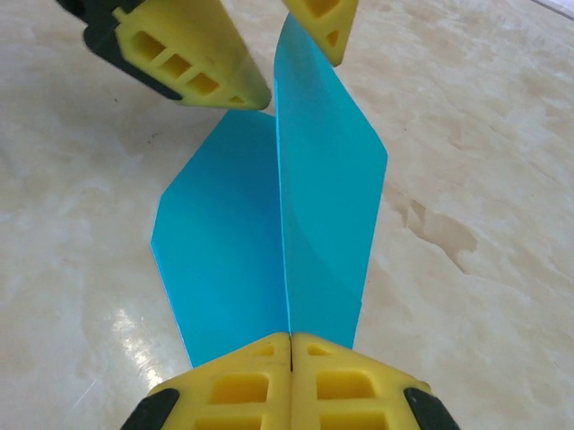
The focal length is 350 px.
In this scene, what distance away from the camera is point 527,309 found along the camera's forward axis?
16.1cm

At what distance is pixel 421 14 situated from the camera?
1.146ft

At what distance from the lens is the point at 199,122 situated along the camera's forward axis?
198mm

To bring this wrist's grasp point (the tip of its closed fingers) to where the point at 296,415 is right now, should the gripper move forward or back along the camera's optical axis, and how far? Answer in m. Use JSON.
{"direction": "back", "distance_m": 0.036}

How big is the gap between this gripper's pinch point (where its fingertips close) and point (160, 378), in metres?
0.054

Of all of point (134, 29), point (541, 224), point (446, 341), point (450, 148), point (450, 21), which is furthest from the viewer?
point (450, 21)

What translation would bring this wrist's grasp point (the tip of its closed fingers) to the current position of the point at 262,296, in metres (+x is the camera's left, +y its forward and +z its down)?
(0.011, 0.048, -0.004)

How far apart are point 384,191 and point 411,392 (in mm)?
139

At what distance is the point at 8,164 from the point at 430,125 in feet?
0.784

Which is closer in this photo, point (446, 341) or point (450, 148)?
point (446, 341)

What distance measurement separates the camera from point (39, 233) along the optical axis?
0.142 meters

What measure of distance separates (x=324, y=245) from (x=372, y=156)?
0.073m

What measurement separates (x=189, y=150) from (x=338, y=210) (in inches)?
3.28

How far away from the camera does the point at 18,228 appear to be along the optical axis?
14.1 centimetres

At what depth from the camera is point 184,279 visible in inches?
5.51

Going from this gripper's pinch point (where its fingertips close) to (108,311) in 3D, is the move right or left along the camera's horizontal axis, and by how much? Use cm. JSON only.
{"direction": "left", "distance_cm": 6.6}

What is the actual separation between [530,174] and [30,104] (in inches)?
11.58

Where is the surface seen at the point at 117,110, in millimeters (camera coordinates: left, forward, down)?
(93, 192, -59)

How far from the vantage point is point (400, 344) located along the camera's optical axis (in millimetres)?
140

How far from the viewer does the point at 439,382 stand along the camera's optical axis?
13.4 centimetres

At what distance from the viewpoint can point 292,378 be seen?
0.068 meters

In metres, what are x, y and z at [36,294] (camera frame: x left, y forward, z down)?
(0.092, 0.127, 0.028)

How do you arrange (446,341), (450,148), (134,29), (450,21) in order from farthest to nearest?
(450,21) → (450,148) → (446,341) → (134,29)

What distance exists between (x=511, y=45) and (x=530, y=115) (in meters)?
0.123

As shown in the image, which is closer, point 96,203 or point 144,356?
point 144,356

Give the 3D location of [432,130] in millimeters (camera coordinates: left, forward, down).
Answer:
(-96, 232, -59)

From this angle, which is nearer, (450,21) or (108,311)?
(108,311)
